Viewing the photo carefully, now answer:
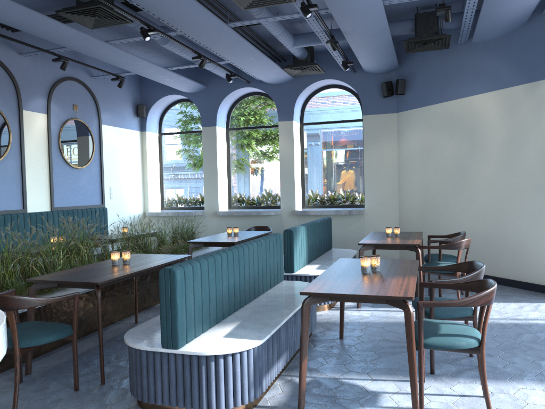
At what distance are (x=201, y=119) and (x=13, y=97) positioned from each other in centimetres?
351

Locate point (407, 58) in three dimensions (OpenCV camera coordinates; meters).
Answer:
(2.29, -2.47, 7.98)

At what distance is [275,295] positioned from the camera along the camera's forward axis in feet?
14.0

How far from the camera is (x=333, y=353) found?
4.02 meters

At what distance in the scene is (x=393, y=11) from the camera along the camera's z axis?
675cm

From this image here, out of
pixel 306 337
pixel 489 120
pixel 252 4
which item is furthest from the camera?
pixel 489 120

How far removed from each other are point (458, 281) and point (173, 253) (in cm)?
446

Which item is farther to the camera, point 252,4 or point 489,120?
point 489,120

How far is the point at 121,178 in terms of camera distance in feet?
30.4

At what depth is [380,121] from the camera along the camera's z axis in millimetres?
8367

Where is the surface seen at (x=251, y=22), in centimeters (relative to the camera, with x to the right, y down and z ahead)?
(-26, -226, 588)

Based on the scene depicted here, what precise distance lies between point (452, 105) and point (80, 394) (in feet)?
20.7

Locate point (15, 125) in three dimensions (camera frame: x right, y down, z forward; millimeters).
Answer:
(-3754, -1145, 6886)

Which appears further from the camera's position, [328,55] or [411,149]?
[328,55]

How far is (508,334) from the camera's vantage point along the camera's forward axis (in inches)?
174

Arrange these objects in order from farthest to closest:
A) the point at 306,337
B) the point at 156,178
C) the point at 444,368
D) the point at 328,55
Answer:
the point at 156,178
the point at 328,55
the point at 444,368
the point at 306,337

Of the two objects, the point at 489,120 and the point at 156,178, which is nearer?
the point at 489,120

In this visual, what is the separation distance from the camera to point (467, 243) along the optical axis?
534 cm

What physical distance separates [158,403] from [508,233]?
208 inches

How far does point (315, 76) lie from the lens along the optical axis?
871cm

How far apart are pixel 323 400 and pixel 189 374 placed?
0.92 metres

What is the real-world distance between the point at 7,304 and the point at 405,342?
3.21 meters

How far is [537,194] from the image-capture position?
19.7 feet
